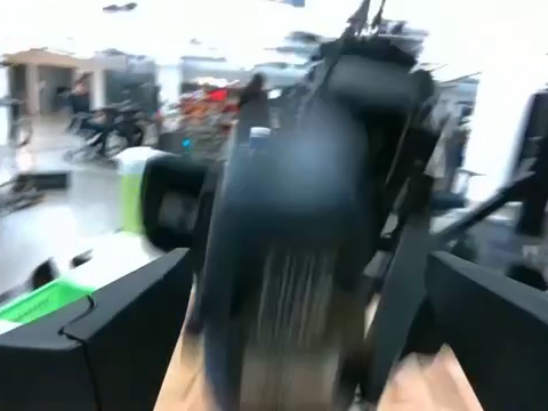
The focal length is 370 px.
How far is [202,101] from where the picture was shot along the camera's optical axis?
440.2cm

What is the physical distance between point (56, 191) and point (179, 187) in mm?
4617

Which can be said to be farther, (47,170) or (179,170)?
(47,170)

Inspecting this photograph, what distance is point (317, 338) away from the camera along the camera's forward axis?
0.09m

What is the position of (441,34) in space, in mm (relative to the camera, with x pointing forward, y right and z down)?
(3622, 1654, -1688)

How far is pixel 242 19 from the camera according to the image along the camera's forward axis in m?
4.15

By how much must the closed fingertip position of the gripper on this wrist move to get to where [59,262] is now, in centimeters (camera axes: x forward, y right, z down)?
(39.9, -30.6, 5.8)

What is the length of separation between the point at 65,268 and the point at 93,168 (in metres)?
5.28

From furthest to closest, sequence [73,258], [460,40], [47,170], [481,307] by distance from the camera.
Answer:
[47,170]
[460,40]
[73,258]
[481,307]

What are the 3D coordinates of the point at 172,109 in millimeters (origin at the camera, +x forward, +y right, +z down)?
(4451, -1210, -1155)

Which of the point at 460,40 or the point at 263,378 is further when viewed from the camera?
the point at 460,40

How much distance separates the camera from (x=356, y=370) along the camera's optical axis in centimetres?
9.7

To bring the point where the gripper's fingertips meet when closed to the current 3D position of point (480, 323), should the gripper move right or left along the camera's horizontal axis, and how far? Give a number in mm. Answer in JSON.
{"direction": "right", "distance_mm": 35}

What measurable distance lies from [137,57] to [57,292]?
14.714 ft

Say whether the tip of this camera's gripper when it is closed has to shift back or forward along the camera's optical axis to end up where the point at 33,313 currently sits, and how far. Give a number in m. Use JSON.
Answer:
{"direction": "forward", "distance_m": 0.342}

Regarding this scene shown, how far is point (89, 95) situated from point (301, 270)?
5.13 metres

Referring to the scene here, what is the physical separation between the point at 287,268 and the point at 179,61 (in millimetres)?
4711

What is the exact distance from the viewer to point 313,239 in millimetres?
83

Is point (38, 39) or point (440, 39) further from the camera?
point (38, 39)

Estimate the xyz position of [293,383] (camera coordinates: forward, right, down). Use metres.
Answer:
(0.089, 0.005, 0.043)

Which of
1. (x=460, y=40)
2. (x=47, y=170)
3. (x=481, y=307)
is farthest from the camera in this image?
(x=47, y=170)

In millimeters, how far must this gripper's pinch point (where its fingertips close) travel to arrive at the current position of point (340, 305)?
24

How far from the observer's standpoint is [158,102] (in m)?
4.45

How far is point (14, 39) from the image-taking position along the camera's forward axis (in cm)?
390.2

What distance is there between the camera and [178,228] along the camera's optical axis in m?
0.19

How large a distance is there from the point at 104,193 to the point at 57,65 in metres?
1.63

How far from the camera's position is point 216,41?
4.25 meters
